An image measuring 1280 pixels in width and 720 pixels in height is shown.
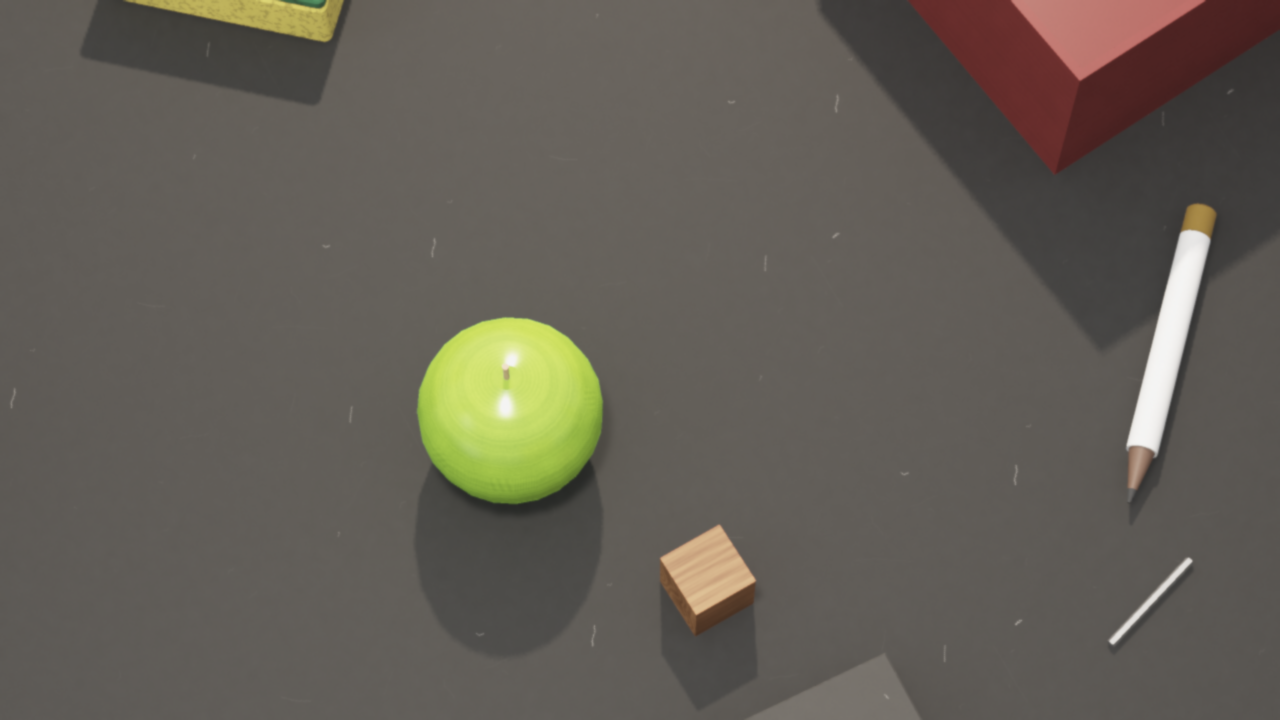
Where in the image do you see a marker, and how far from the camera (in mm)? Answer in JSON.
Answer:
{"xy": [1168, 343], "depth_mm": 1184}

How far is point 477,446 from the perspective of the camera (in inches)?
44.15

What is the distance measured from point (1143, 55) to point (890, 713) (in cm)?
27.5

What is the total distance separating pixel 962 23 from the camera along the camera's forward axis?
122.2cm

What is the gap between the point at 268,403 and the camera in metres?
1.19

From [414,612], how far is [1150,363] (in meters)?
0.30

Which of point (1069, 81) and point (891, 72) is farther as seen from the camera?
point (891, 72)

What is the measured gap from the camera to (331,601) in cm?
115.5

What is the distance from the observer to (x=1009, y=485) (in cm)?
117.3

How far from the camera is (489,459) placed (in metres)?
1.12

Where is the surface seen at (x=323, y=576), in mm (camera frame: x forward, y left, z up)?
(1160, 121, -83)

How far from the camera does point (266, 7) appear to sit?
1.24 m

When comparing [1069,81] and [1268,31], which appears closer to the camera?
[1069,81]

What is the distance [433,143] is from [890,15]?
196 mm

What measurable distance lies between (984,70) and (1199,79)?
0.09 m

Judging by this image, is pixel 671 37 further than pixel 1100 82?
Yes

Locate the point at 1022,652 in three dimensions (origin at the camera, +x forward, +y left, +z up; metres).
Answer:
(1.146, -0.144, -0.110)

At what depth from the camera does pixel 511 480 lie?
3.699 ft
